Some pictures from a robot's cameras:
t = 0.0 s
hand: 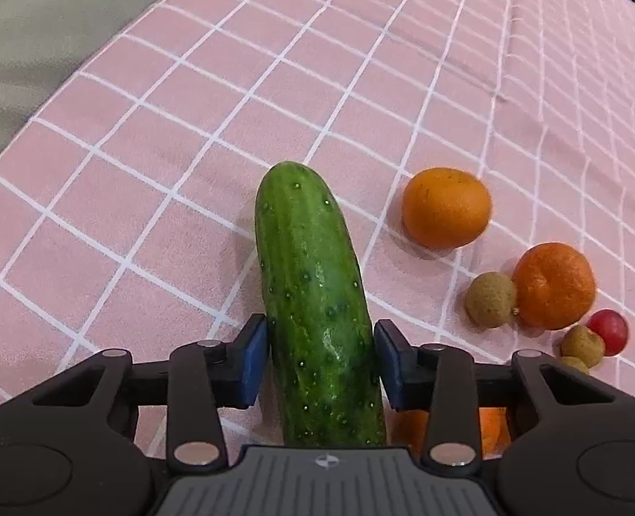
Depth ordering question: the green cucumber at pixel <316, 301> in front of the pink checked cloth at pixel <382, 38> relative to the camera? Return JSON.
{"answer": true}
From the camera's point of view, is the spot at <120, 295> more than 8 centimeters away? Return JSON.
{"answer": true}
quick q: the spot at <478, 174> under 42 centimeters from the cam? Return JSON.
{"answer": true}
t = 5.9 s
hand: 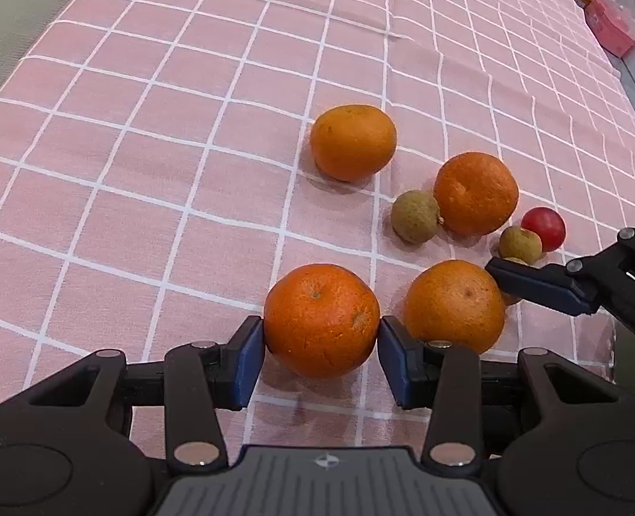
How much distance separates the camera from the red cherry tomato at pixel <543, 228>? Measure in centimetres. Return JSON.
{"answer_cm": 23}
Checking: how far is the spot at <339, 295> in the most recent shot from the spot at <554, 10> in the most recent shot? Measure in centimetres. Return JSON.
{"answer_cm": 58}
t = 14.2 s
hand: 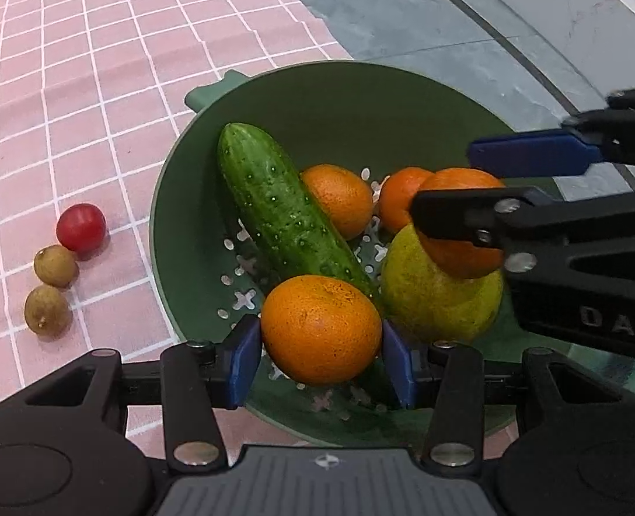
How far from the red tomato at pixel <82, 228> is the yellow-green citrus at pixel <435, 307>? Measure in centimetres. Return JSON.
{"answer_cm": 19}
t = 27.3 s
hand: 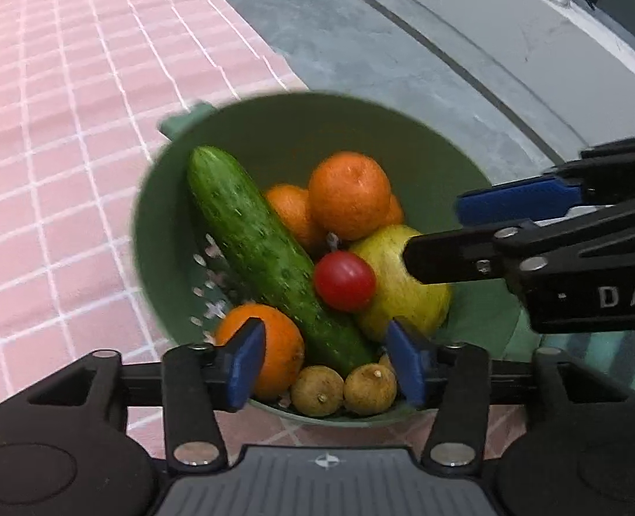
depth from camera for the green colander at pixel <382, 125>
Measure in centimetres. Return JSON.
{"answer_cm": 26}
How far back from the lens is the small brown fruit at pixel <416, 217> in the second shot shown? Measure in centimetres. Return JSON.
{"answer_cm": 21}
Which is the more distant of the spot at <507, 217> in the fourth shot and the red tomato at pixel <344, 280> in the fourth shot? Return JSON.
{"answer": "red tomato at pixel <344, 280> in the fourth shot"}
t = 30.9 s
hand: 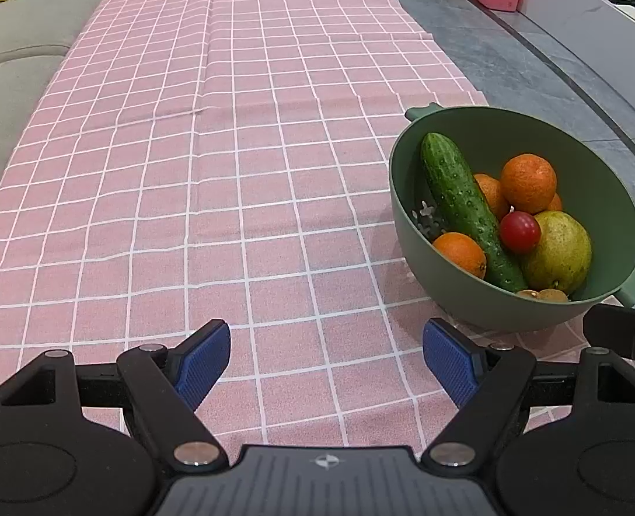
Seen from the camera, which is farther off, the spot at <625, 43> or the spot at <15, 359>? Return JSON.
{"answer": "spot at <625, 43>"}
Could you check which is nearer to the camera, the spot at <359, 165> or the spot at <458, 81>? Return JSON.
{"answer": "spot at <359, 165>"}
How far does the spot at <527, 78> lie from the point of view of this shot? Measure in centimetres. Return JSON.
{"answer_cm": 130}
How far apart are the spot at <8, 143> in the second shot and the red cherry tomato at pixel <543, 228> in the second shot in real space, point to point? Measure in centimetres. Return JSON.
{"answer_cm": 31}
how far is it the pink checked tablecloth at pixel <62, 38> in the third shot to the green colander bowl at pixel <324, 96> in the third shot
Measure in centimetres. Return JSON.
{"answer_cm": 28}
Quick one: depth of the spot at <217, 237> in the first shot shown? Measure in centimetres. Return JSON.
{"answer_cm": 19}
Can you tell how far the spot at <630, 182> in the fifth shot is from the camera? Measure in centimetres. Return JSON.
{"answer_cm": 98}
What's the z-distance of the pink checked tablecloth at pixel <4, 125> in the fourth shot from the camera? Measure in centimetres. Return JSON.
{"answer_cm": 29}
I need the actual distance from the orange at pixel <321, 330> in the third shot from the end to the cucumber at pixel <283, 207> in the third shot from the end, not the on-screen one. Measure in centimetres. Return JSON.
{"answer_cm": 8}
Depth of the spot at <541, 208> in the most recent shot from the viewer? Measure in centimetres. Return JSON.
{"answer_cm": 30}
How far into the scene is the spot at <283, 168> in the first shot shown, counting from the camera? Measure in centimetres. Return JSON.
{"answer_cm": 17}
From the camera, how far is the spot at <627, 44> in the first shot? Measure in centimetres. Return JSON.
{"answer_cm": 47}
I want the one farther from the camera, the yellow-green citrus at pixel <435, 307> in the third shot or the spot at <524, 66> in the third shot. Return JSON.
{"answer": "spot at <524, 66> in the third shot"}
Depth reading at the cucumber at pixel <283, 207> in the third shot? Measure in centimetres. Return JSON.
{"answer_cm": 19}
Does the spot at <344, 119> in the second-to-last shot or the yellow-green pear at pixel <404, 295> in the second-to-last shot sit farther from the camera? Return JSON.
{"answer": "spot at <344, 119> in the second-to-last shot"}
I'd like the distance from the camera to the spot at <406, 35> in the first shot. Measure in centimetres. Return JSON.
{"answer_cm": 29}
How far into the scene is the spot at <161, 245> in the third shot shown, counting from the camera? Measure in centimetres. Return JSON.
{"answer_cm": 16}
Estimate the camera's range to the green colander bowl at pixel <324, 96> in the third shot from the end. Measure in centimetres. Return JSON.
{"answer_cm": 22}
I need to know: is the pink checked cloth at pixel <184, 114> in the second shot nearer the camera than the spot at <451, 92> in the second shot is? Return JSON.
{"answer": true}
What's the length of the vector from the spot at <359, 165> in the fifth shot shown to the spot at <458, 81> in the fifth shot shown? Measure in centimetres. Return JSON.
{"answer_cm": 22}
